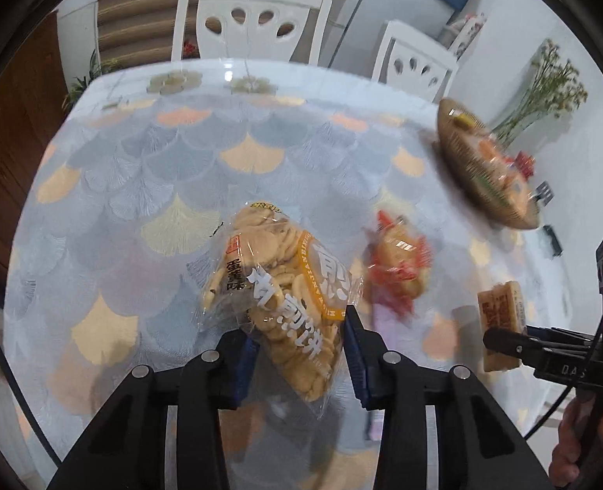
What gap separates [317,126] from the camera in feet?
0.80

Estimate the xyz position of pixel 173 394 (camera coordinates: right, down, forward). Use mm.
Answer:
(-42, 49, 60)

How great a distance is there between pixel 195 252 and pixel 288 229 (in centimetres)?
7.3

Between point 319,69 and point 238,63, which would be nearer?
point 238,63

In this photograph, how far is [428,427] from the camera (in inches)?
5.21

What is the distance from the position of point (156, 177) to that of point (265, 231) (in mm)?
123

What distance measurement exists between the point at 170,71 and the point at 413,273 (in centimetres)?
41.4

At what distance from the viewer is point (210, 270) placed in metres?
0.14

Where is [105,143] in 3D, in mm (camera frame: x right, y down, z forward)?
(-187, -98, 157)

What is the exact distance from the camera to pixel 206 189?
169mm

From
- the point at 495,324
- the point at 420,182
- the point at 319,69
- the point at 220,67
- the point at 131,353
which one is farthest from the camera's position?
the point at 319,69

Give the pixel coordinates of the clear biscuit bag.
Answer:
(287, 301)

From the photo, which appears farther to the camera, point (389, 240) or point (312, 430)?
point (389, 240)

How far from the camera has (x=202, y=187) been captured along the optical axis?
6.65 inches

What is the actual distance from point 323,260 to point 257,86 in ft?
0.96

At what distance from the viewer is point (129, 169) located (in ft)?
0.51

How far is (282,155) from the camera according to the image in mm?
207

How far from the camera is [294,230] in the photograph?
0.381ft
